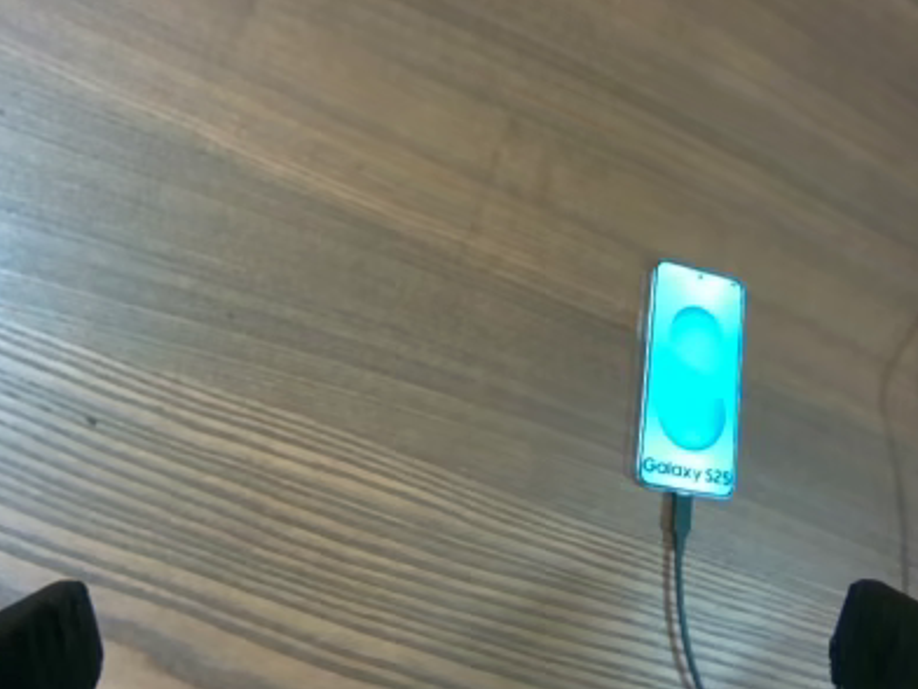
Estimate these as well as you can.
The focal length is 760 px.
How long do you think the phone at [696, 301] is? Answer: 14.4 cm
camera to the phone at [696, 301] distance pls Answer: 49.4 cm
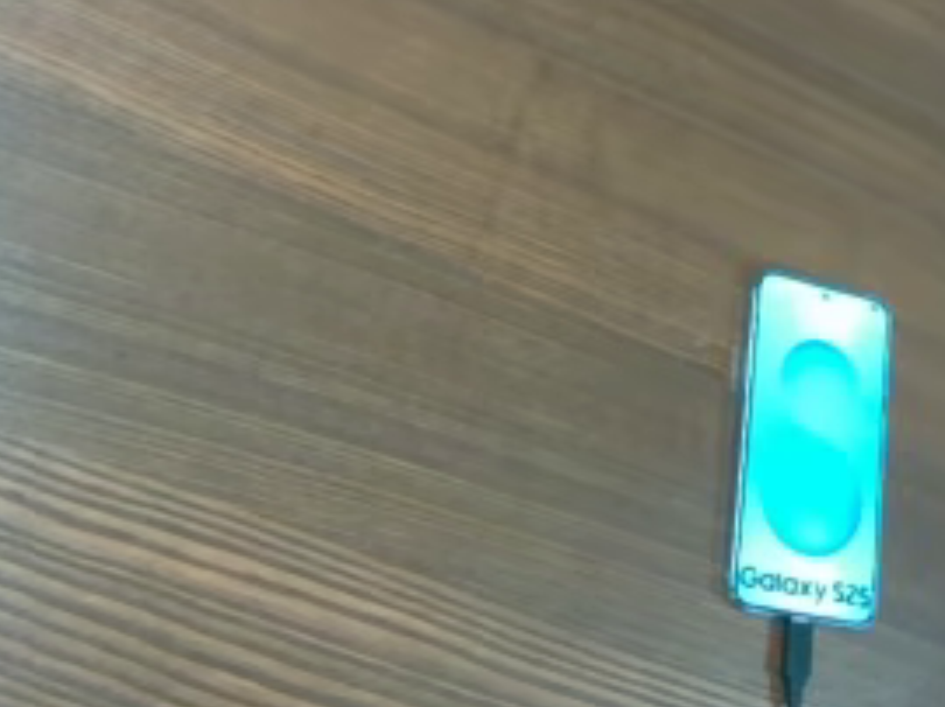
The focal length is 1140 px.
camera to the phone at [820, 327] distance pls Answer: 49.3 cm
